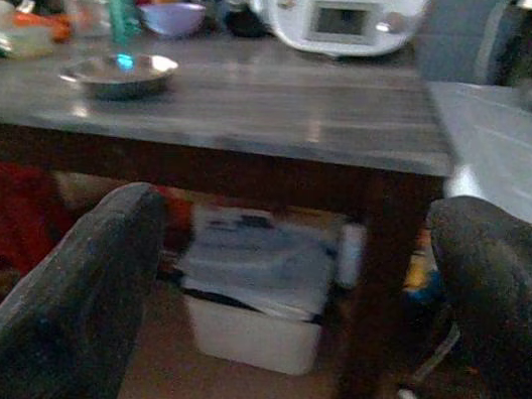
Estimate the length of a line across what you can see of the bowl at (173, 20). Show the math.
Real size ≈ 12.2 cm
Endpoints: (144, 20), (202, 20)
Apparent size = 202 - 144 = 58 px
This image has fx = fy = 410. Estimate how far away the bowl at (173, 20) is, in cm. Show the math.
Distance from the camera = focal length · real size / apparent size = 410 · 12.2 / 58 = 86.2 cm
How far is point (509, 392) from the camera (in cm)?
7.0
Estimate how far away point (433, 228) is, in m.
0.099
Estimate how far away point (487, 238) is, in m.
0.077
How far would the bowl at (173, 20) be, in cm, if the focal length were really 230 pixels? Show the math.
Distance from the camera = focal length · real size / apparent size = 230 · 12.2 / 58 = 48.4 cm
